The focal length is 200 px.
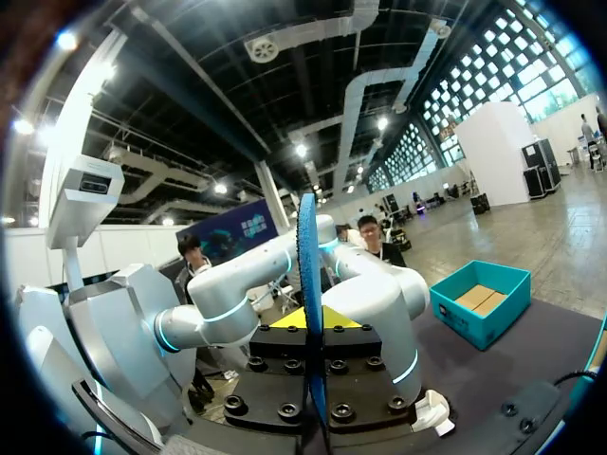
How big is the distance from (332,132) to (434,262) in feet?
17.74

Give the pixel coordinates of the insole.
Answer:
(310, 314)

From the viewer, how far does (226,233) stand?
1.84 m

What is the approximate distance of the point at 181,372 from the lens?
375mm

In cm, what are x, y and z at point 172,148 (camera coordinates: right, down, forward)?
(-379.4, -222.8, 388.0)

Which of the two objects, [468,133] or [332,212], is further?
[332,212]

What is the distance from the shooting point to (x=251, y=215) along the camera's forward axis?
1.92m

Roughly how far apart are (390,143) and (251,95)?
580.9 cm

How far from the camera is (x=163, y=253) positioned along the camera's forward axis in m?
2.63

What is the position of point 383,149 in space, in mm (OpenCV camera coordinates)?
(2740, -3439, 7364)

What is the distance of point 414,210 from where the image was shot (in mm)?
6931

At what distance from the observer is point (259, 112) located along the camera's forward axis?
14.780 ft

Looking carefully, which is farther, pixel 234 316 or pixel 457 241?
pixel 457 241

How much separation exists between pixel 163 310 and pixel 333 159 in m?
7.64

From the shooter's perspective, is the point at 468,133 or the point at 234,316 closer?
the point at 234,316

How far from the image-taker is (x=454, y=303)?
539 millimetres

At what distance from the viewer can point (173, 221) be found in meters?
5.69

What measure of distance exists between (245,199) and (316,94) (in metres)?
4.63
